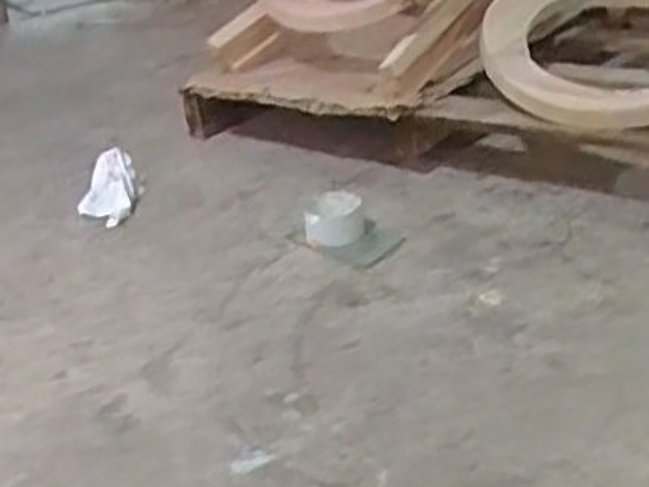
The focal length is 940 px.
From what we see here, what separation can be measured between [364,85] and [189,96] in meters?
0.389

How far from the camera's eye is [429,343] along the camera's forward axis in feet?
3.572

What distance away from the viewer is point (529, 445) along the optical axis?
2.940ft

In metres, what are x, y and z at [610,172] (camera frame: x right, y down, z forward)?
(0.483, -0.119, 1.562)

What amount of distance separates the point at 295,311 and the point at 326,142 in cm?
57.5

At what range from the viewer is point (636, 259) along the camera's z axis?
1243mm

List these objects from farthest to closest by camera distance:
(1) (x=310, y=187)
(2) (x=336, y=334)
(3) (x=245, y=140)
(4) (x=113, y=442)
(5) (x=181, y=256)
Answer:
(3) (x=245, y=140) > (1) (x=310, y=187) > (5) (x=181, y=256) > (2) (x=336, y=334) > (4) (x=113, y=442)

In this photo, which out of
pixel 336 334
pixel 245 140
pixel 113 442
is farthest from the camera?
pixel 245 140

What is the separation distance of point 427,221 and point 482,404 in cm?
51.2

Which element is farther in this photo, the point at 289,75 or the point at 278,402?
the point at 289,75

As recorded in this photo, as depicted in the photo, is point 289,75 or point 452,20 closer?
point 452,20

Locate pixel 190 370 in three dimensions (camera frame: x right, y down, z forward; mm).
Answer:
(-157, 149, 1115)

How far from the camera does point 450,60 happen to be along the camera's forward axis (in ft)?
5.614

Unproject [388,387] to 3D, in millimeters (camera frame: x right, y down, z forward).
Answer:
(70, 156, 1021)

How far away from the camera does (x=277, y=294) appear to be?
1.251 metres

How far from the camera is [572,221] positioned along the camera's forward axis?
136.1cm

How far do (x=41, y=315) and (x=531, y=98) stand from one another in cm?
74.3

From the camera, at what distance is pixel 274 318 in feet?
3.934

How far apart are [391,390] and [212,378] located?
211 mm

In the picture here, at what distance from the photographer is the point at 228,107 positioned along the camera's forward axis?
1929 mm

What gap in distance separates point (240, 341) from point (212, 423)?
164 mm

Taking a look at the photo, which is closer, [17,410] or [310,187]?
[17,410]

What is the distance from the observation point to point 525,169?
1634 mm
